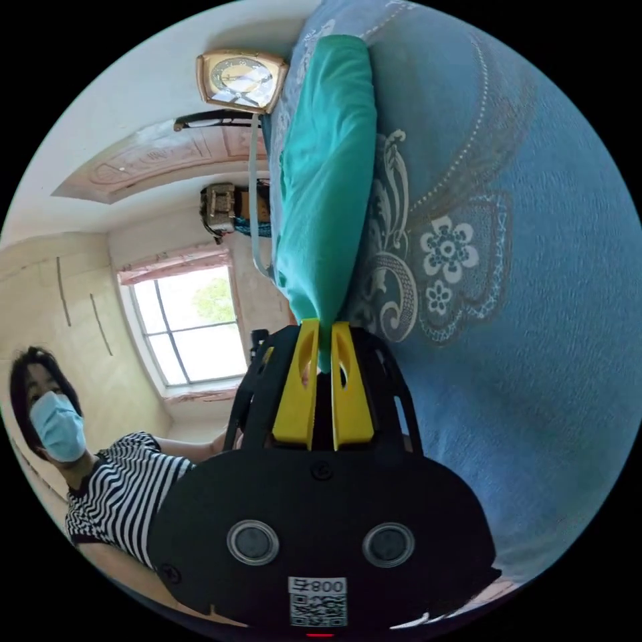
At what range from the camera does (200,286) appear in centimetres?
276.3

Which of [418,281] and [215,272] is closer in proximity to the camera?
[418,281]

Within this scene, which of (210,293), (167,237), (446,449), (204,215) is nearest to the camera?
(446,449)

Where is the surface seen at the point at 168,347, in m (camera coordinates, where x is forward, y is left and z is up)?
(2.967, 3.066, -0.442)

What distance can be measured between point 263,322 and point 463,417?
3382mm

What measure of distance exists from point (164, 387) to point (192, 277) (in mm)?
2621

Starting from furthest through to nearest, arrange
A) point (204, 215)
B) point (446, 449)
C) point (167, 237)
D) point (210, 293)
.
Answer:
point (210, 293)
point (167, 237)
point (204, 215)
point (446, 449)

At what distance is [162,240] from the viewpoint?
207.5 cm

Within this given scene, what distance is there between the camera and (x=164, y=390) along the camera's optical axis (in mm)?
3117

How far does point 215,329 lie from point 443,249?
378.6 cm

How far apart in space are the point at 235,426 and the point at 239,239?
3088mm

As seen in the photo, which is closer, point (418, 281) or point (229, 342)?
point (418, 281)

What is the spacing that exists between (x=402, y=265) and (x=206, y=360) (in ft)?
13.71

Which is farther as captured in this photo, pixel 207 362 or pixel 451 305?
pixel 207 362

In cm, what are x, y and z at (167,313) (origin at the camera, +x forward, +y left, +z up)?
(272.1, 283.7, 20.4)

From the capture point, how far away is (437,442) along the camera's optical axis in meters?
0.07

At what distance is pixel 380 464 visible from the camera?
4.5 cm

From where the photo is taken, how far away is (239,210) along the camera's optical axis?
1.84 meters

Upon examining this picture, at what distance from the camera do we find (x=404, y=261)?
0.296 ft

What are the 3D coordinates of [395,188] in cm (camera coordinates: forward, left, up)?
(8.4, -4.1, 7.7)

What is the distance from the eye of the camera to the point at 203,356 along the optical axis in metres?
3.35

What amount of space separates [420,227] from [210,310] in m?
3.62

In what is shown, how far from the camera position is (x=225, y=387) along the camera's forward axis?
11.605ft
